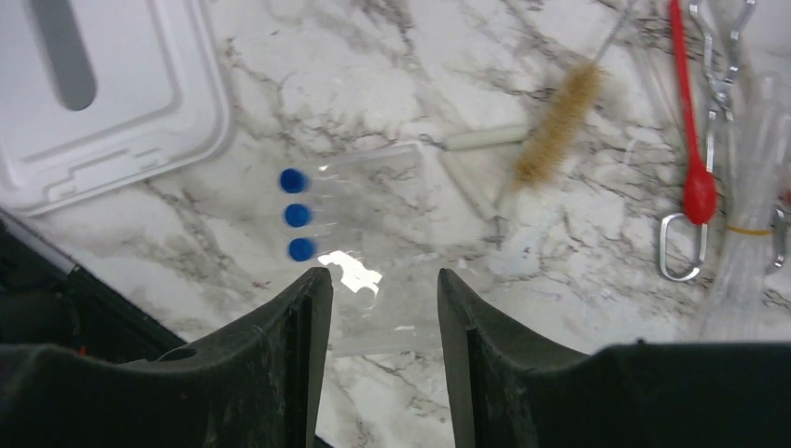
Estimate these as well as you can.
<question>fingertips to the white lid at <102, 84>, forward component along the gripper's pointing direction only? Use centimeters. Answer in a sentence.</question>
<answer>The fingertips would draw level with the white lid at <102, 84> after a forward move of 19.2 cm.</answer>
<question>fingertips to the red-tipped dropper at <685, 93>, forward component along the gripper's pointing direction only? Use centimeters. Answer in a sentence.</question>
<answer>The fingertips would draw level with the red-tipped dropper at <685, 93> after a forward move of 14.9 cm.</answer>
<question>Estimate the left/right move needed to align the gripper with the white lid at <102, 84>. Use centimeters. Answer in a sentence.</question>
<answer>With respect to the gripper tips, the lateral displacement of the white lid at <102, 84> is 21.5 cm left.</answer>
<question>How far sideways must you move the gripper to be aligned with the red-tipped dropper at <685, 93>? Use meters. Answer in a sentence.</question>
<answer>Relative to the jaws, the side-to-side position of the red-tipped dropper at <685, 93> is 0.190 m right.</answer>
